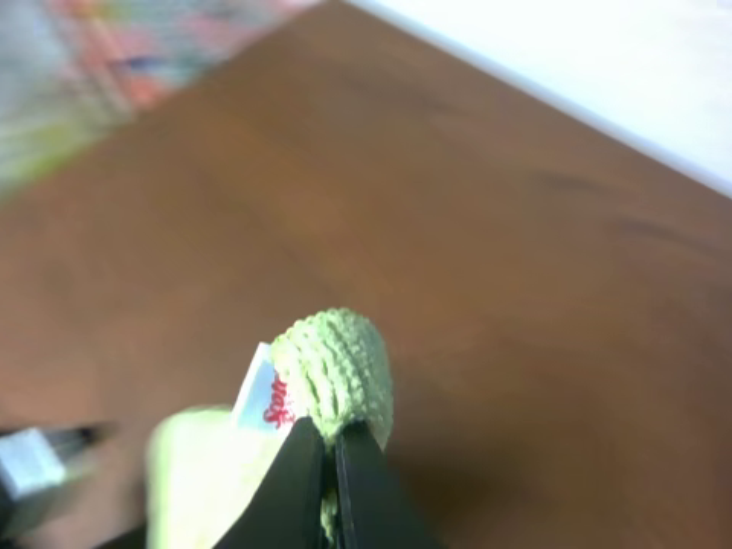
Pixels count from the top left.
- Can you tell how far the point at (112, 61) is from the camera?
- Approximately 89.7 centimeters
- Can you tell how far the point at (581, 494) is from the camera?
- Approximately 39.1 centimeters
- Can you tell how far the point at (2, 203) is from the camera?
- Approximately 64.8 centimeters
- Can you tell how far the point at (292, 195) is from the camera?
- Approximately 58.3 centimeters
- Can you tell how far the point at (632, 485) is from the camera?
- Approximately 39.1 centimeters
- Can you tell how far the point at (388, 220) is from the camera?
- Approximately 54.6 centimeters
